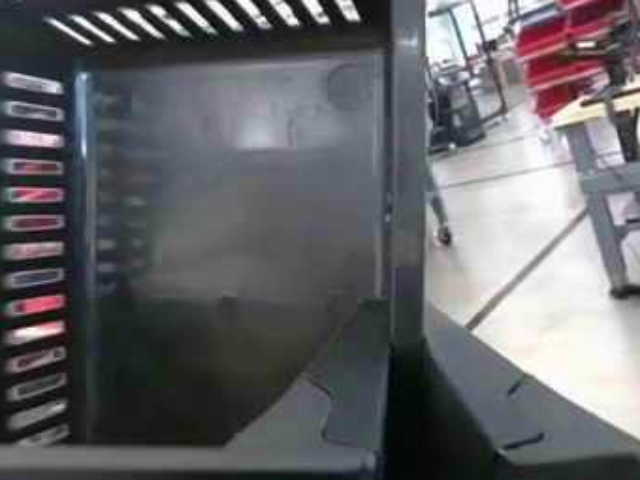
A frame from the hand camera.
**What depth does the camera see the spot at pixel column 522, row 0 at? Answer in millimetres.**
4930 mm.

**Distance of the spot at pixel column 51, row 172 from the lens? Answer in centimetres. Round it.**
Its depth is about 19 cm.

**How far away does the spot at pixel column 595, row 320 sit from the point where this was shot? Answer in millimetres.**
Around 2373 mm.

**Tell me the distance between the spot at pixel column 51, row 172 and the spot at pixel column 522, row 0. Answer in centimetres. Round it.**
approx 542 cm

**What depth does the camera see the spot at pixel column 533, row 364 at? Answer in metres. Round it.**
Looks like 2.27 m.

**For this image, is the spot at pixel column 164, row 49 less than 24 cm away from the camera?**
Yes

